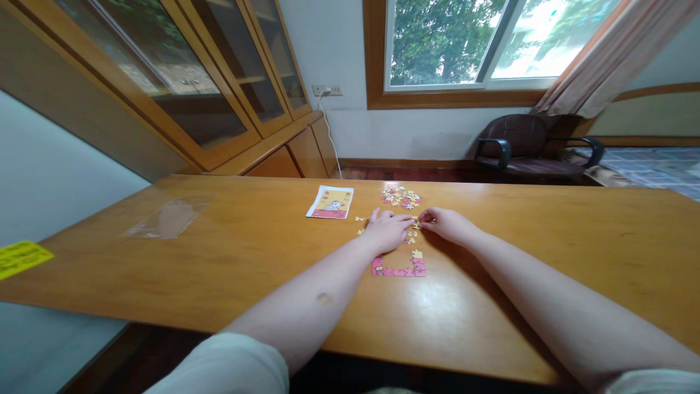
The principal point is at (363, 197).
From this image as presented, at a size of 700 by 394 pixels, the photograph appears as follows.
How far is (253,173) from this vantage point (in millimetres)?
791

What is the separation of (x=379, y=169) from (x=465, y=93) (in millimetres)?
1091

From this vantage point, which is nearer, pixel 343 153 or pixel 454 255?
pixel 454 255

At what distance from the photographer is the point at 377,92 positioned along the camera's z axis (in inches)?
53.52

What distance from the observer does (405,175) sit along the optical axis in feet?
6.115

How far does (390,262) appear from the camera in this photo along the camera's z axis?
34.3 centimetres

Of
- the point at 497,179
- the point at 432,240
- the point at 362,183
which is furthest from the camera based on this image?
the point at 497,179

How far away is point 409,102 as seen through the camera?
1422 mm

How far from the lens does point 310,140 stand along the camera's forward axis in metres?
1.254

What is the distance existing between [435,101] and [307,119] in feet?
3.502

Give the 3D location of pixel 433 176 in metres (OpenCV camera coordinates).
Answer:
(0.746, -0.293, 1.832)

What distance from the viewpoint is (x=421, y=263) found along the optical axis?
1.117 ft

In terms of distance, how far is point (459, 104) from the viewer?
1.454 meters

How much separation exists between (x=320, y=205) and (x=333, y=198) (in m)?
0.047

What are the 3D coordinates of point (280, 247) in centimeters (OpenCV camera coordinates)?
(-18.6, 15.1, 38.0)

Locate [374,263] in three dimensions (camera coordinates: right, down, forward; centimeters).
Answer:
(2.0, 17.8, 34.0)

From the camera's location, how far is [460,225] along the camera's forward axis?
0.320 meters

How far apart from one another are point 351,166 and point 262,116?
107.7 centimetres

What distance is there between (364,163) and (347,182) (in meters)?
1.392

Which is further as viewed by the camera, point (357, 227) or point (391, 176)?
point (391, 176)

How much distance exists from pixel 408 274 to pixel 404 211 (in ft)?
0.629

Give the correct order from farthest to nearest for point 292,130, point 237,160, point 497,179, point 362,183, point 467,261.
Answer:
point 497,179, point 292,130, point 237,160, point 362,183, point 467,261
